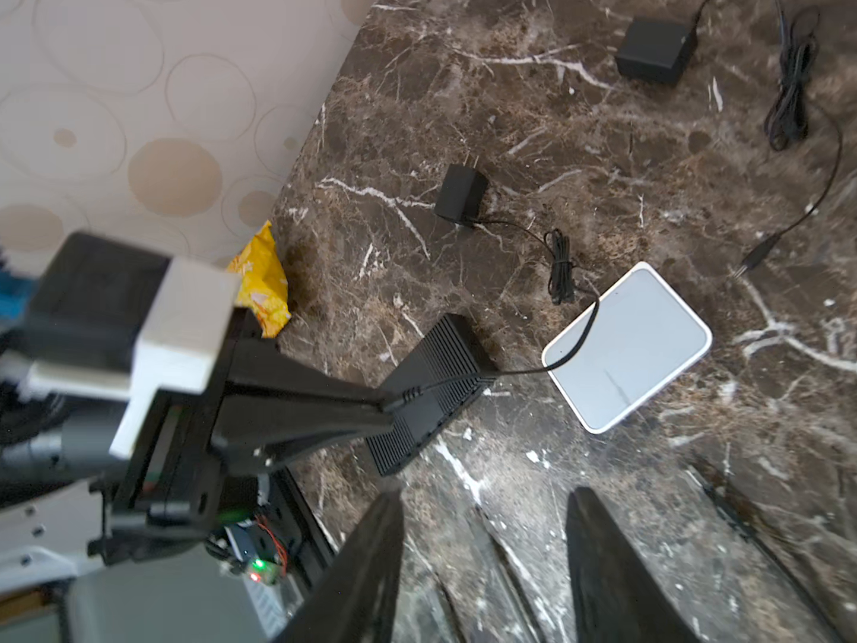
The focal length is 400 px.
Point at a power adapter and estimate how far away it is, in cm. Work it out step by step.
Location: (657, 47)
Opposite edges: (621, 45), (690, 56)
Span in pixels = sqrt((690 - 621)^2 + (56 - 45)^2) = 70 px
Physical span ≈ 5.2 cm
Depth = focal length * physical span / span in pixels = 400 * 5.2 / 70 = 29.7 cm
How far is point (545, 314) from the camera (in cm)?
33.7
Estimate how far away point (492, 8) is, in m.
0.43
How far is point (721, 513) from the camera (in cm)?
24.6
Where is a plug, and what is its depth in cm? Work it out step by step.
Location: (463, 184)
Opposite edges: (453, 222), (469, 167)
Span in pixels = sqrt((469 - 453)^2 + (222 - 167)^2) = 57 px
Physical span ≈ 5.1 cm
Depth = focal length * physical span / span in pixels = 400 * 5.1 / 57 = 35.8 cm
